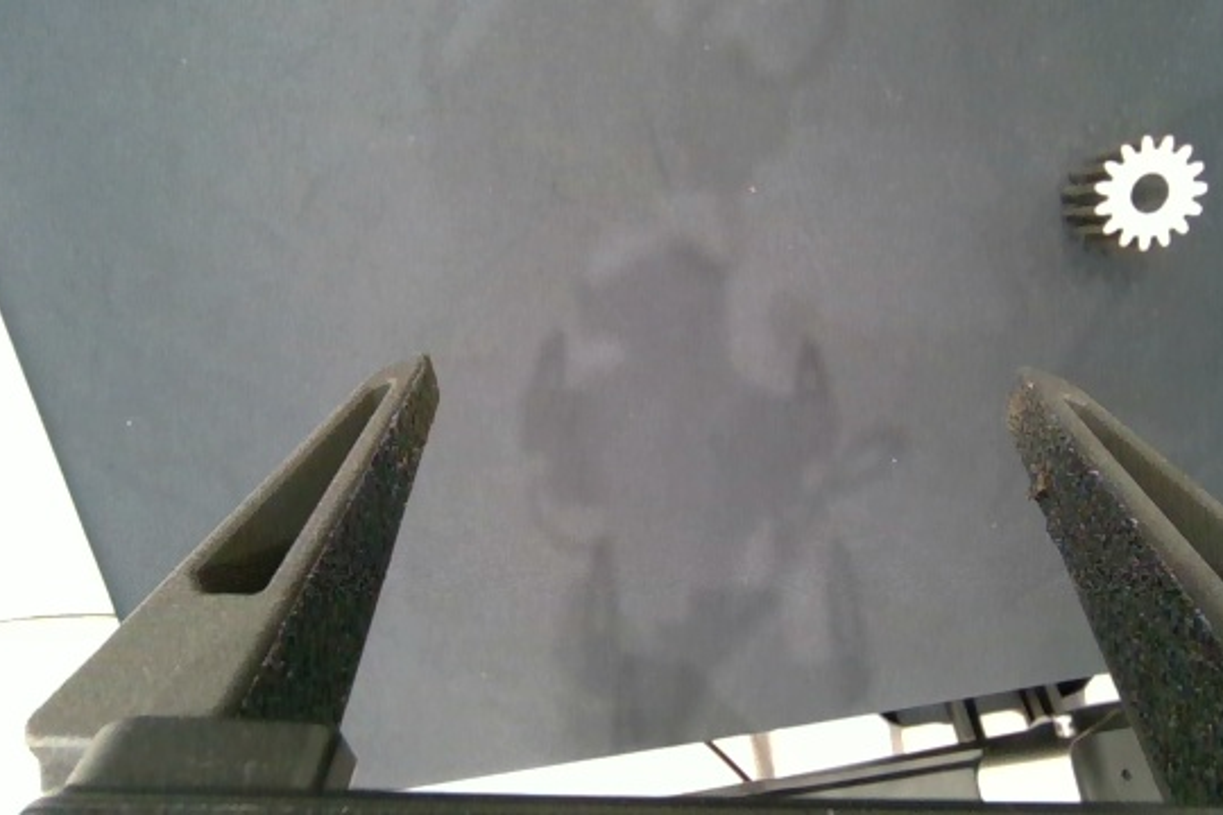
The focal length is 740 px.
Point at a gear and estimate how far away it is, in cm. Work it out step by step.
Position in the image: (1131, 200)
Opposite edges: (1113, 154), (1163, 246)
Apparent size = sqrt((1163 - 1113)**2 + (246 - 154)**2) = 105 px
Physical size ~ 4.0 cm
Depth = focal length * physical size / apparent size = 740 * 4.0 / 105 = 28.2 cm
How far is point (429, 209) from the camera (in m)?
0.30
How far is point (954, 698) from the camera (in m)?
0.35
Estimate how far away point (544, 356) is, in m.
0.32
